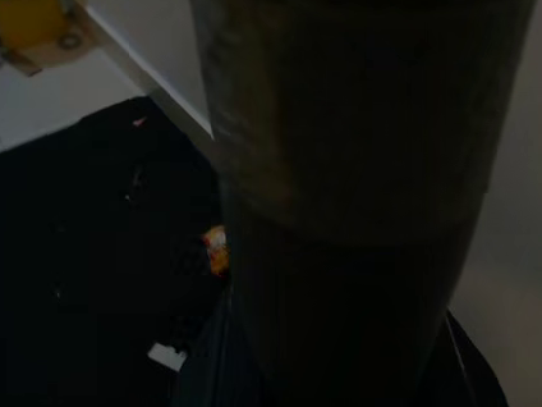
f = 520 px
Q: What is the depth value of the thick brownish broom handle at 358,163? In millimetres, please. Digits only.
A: 59
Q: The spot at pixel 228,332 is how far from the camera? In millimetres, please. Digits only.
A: 70
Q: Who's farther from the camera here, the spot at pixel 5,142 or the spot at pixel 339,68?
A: spot at pixel 5,142
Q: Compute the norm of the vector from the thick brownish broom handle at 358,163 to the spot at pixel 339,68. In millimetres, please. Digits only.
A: 11
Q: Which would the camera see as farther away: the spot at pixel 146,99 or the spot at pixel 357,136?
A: spot at pixel 146,99
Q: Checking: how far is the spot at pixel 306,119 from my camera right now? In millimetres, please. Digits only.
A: 62
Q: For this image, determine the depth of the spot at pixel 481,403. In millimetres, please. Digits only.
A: 66
